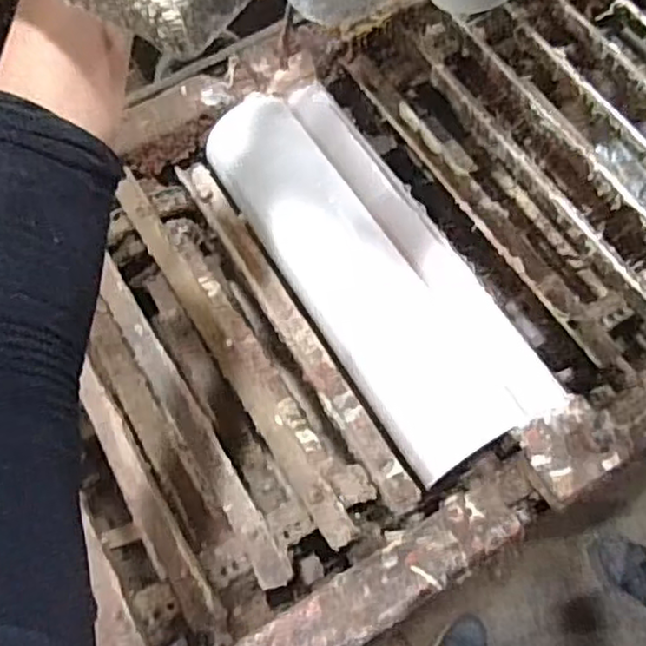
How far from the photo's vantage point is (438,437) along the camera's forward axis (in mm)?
641

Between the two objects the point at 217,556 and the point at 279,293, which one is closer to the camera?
the point at 217,556

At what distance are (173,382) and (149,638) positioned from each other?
225 millimetres

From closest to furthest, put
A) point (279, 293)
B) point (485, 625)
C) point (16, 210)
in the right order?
point (16, 210) < point (279, 293) < point (485, 625)

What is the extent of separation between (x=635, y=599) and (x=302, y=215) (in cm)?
118.9

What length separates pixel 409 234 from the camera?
725 millimetres

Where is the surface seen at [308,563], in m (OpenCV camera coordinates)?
(-0.014, 0.241, 0.691)

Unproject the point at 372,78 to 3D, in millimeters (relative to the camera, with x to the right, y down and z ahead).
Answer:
(59, -291, 821)

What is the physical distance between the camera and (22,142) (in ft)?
0.995

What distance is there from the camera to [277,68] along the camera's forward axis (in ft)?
2.608

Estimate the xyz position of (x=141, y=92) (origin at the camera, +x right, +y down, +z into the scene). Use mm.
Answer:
(-212, -268, 803)

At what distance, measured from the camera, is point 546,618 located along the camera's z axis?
1419 mm

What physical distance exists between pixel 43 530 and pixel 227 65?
67.4 cm

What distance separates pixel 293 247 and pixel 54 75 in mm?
411

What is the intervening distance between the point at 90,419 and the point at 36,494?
42.9 centimetres

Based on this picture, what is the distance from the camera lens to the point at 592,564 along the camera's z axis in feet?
4.753

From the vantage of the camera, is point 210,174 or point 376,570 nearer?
point 376,570

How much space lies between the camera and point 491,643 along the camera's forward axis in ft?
4.539

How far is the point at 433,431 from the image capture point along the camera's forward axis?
0.645 meters

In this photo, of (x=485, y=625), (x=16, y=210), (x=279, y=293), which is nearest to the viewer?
(x=16, y=210)

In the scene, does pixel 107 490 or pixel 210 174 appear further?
pixel 210 174

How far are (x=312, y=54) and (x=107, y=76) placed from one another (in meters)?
0.544

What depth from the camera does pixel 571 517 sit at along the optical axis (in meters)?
1.463
